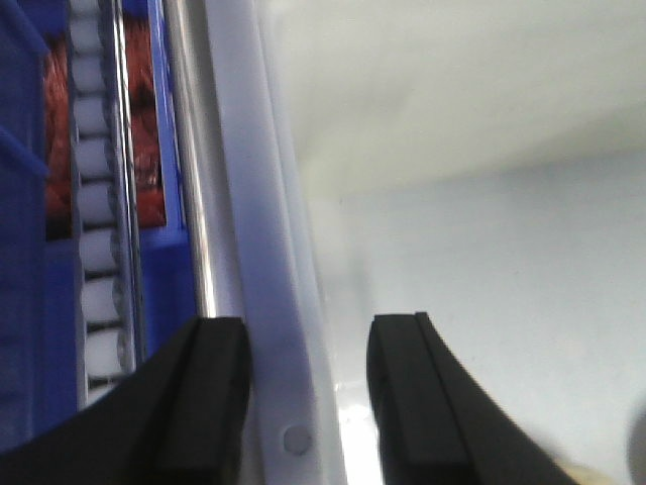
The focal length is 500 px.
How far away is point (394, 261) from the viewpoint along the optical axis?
353mm

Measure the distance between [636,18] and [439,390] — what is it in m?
0.217

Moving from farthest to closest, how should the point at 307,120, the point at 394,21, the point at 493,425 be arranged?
the point at 307,120 > the point at 394,21 > the point at 493,425

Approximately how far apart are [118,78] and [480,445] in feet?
1.390

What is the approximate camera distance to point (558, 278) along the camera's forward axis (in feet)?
1.164

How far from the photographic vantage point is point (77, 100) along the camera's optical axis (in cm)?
40.4

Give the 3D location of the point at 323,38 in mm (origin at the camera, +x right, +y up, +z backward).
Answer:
(6, 73, -201)

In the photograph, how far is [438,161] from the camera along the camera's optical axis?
32.7 centimetres

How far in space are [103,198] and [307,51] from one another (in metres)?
0.239

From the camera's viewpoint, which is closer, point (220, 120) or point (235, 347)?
point (235, 347)

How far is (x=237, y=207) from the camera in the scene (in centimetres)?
13.8

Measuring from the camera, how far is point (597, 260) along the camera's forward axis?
1.186ft

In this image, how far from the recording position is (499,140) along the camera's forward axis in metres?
0.314

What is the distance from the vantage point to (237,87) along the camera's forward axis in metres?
0.148

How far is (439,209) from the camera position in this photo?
0.363 m

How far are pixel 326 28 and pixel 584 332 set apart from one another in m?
0.280

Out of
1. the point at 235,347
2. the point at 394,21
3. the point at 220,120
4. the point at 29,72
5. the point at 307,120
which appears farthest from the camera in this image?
the point at 29,72

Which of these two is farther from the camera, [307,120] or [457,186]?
[457,186]

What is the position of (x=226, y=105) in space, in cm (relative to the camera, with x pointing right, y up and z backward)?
(-2.4, 3.3, -14.6)

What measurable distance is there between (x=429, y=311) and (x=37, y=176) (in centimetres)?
28.9

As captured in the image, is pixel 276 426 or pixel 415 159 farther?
pixel 415 159

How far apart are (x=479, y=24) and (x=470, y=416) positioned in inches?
7.16

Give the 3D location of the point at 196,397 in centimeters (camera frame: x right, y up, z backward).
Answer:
(-1.9, -3.0, -8.6)
